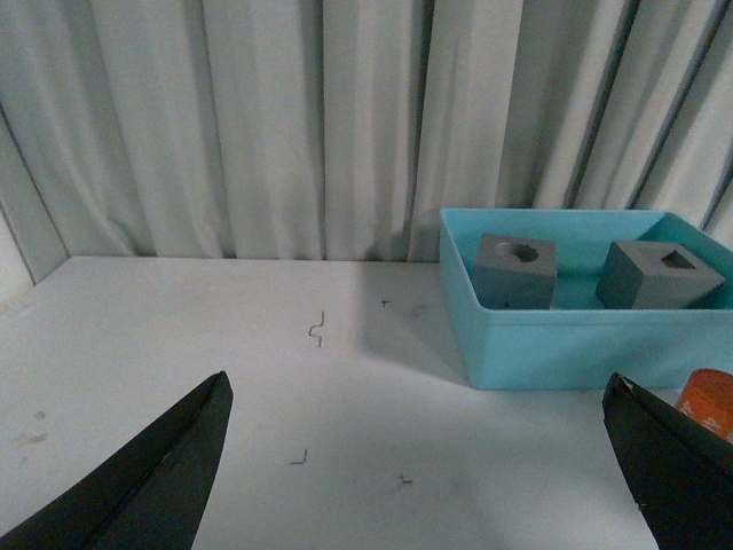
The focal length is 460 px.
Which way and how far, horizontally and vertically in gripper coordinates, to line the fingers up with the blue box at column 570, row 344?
It's 0.181 metres to the right and 0.191 metres down.
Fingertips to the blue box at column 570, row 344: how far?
0.368 metres in a straight line.
